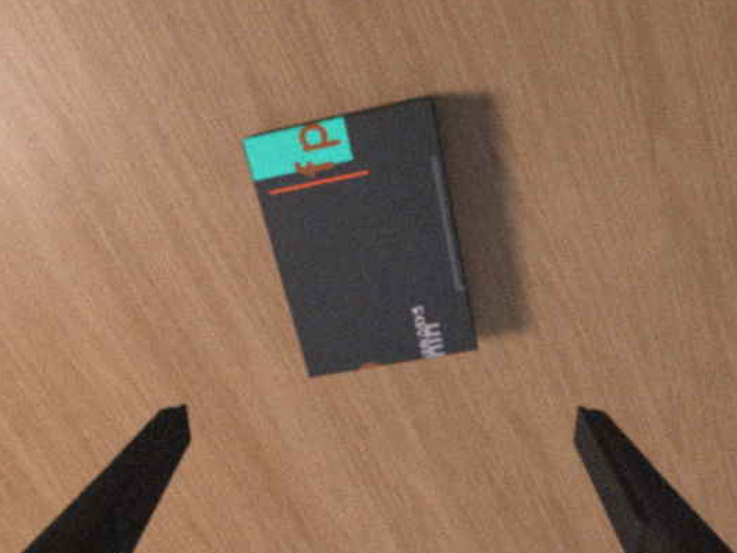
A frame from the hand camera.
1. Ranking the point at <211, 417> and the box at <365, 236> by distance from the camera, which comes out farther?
the point at <211, 417>
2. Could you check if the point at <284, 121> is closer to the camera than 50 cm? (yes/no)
yes
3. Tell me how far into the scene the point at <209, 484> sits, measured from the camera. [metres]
~0.274 m
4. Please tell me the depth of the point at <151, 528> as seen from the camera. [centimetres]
~28.5 cm
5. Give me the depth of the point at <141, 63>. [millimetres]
~213 mm
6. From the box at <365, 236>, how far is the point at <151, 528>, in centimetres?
~18.6 cm
